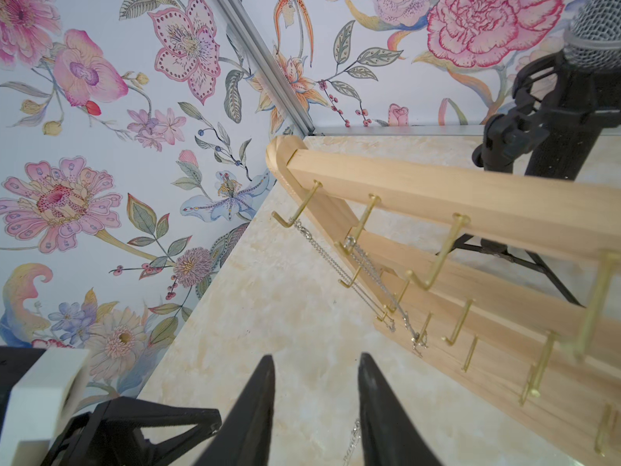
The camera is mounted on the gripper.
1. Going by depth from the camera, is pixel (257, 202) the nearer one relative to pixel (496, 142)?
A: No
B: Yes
A
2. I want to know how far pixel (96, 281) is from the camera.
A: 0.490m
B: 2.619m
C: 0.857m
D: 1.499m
A
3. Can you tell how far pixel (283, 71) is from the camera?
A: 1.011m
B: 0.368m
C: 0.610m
C
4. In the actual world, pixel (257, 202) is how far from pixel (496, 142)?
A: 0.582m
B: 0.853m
A
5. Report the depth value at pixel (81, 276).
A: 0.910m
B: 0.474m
B
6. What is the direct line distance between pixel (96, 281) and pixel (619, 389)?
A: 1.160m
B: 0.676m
B
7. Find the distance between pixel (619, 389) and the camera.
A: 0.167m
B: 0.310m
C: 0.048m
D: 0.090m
A
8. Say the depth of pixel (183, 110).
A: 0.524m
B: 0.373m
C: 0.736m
A
